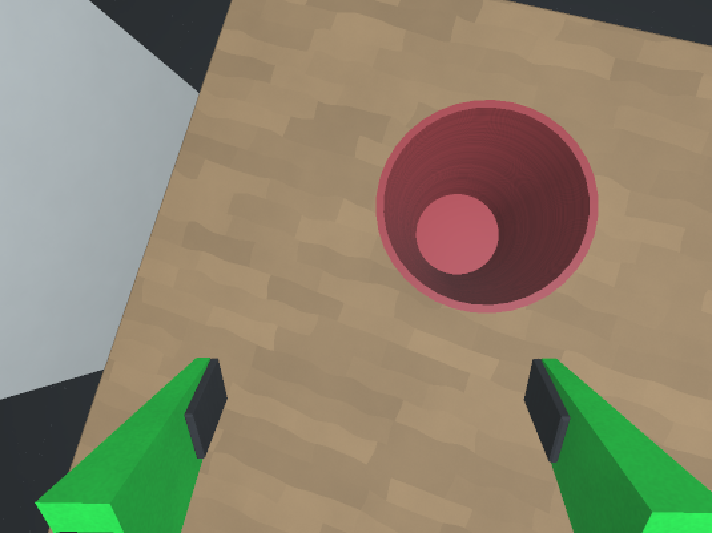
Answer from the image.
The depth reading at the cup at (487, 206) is twenty-six centimetres.
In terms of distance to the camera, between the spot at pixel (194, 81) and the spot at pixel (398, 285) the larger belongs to the spot at pixel (194, 81).
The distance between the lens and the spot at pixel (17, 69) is forty-seven centimetres.
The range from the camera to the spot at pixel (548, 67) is twenty-six centimetres.
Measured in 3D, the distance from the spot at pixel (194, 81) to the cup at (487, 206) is one hundred nineteen centimetres.
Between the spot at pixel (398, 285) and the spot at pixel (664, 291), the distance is sixteen centimetres.
